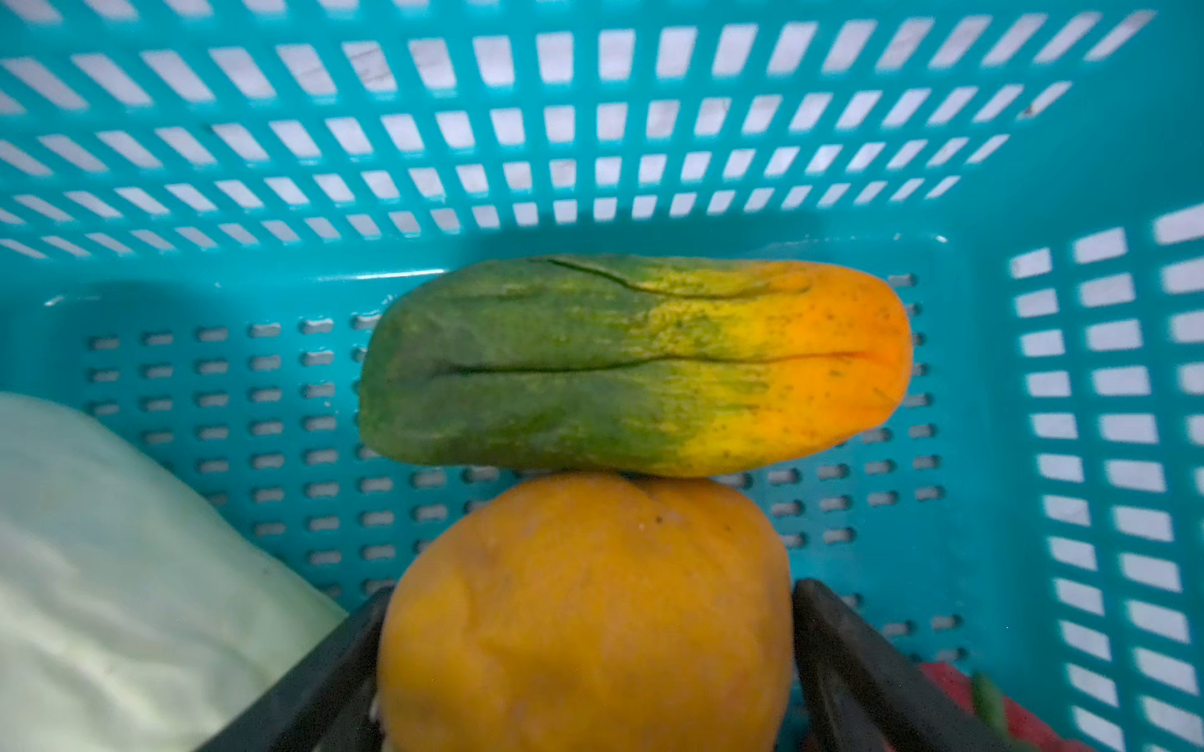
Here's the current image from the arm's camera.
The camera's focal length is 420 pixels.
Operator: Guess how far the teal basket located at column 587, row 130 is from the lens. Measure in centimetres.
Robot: 8.6 cm
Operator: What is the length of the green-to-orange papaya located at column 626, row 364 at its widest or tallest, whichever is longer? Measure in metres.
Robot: 0.122 m
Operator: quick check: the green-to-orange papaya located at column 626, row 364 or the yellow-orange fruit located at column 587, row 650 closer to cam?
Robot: the yellow-orange fruit
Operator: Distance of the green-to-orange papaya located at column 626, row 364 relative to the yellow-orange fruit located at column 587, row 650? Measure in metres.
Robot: 0.047 m
